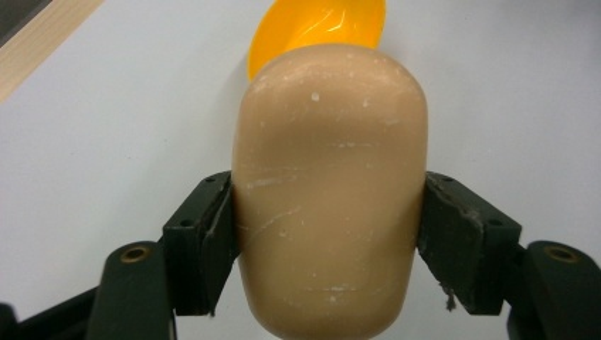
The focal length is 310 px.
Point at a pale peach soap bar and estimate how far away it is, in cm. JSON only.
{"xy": [328, 166], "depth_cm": 7.7}
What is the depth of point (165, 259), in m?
0.066
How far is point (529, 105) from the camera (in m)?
0.224
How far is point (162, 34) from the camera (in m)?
0.286
